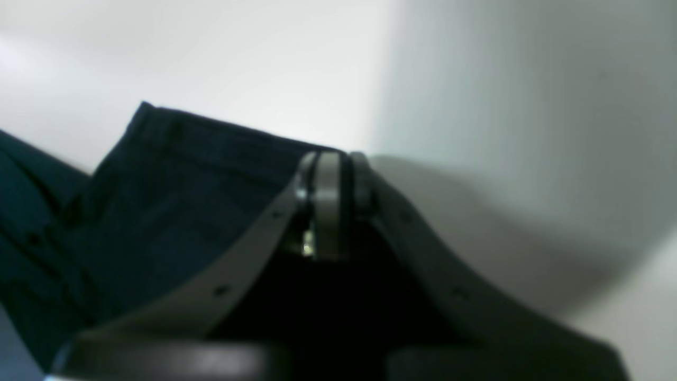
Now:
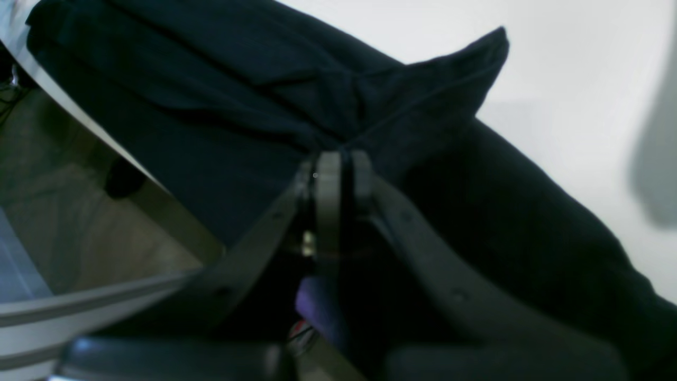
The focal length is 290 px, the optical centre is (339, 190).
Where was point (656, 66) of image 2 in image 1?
[359, 124]
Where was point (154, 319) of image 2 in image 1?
on the gripper
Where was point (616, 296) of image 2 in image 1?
out of view
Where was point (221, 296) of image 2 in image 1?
on the gripper
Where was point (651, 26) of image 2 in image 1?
[334, 63]
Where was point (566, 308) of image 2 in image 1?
out of view
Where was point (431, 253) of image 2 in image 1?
on the gripper
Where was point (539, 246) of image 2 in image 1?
out of view
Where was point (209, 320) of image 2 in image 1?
on the gripper
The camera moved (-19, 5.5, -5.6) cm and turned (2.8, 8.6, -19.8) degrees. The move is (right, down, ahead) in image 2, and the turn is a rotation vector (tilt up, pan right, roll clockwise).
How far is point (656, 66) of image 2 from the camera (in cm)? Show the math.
Match in image 1: (359, 124)
Lens distortion: too large to triangulate
Depth by eye ~ 16.8 cm
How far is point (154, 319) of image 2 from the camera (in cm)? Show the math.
Match in image 1: it moves with the camera, so can't triangulate
Depth by eye ~ 5.0 cm
